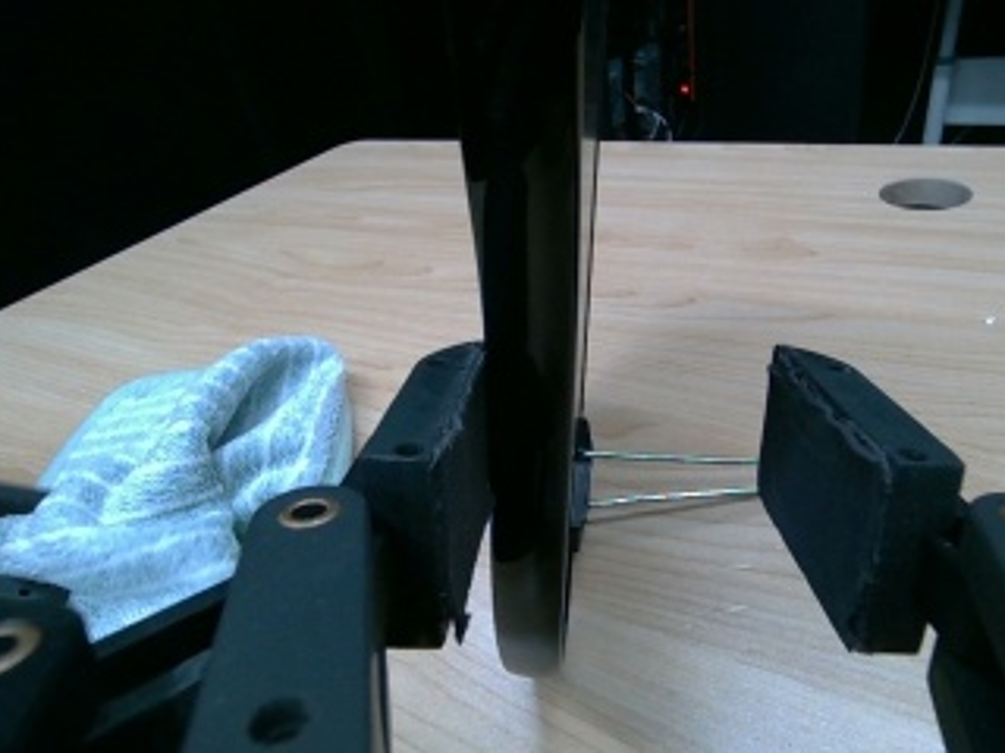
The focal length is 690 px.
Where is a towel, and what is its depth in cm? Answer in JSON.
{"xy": [211, 437], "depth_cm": 26.0}
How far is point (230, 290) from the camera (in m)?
0.438
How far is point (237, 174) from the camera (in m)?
1.242
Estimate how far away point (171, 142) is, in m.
1.130
